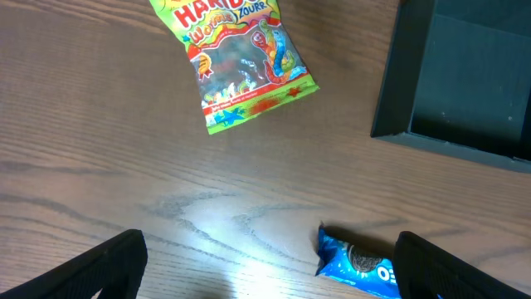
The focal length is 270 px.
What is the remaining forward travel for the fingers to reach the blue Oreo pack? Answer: approx. 5.5 inches
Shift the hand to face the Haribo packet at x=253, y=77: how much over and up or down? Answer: 0.6 inches to the left; 0.4 inches up
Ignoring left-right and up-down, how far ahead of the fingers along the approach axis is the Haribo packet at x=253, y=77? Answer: approx. 9.6 inches
